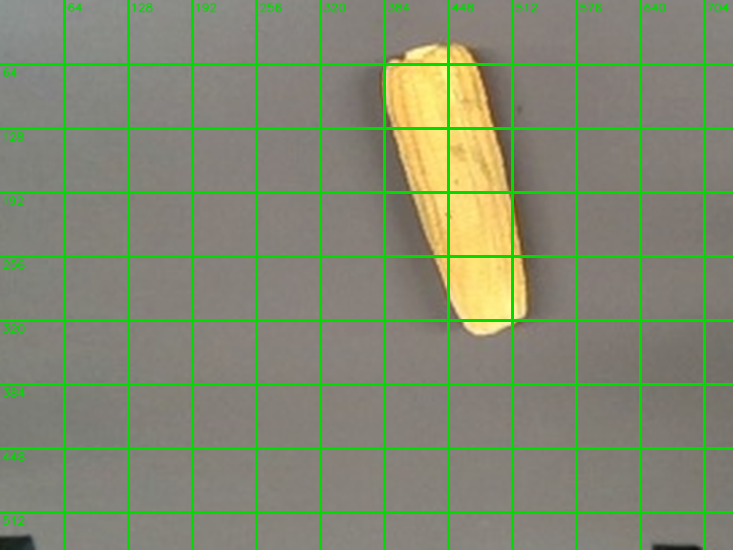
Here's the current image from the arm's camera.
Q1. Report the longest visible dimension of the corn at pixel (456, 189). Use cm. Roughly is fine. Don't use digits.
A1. sixteen centimetres

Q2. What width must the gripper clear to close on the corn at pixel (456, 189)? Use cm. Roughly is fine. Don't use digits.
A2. five centimetres

